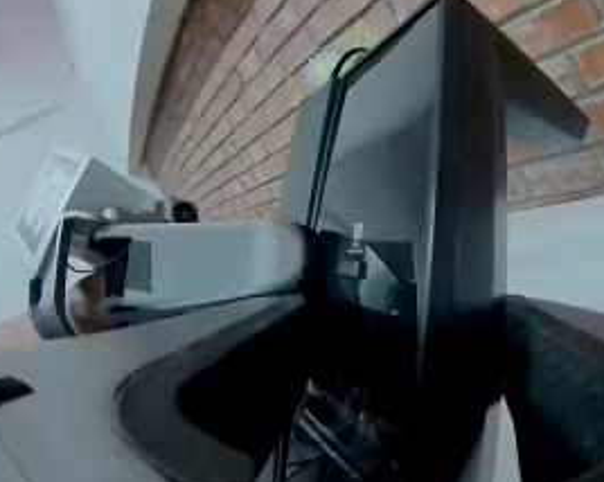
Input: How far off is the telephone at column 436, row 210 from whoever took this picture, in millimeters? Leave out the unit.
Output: 78
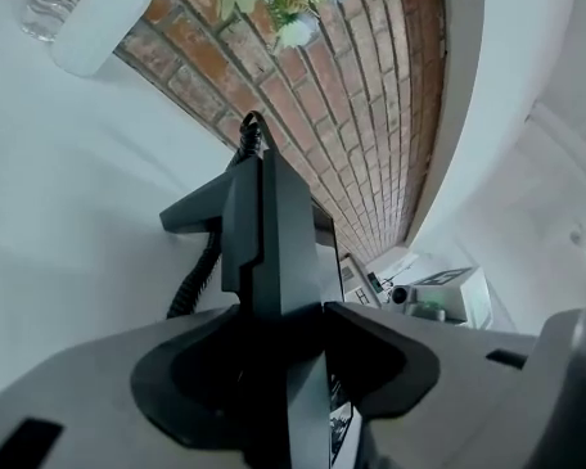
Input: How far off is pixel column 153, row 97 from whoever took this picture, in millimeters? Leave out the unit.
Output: 208
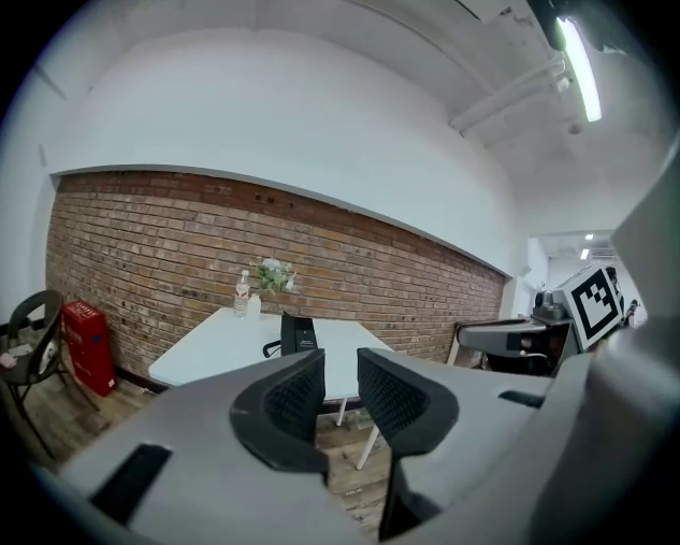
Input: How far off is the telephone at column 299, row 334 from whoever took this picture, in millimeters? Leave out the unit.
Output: 532
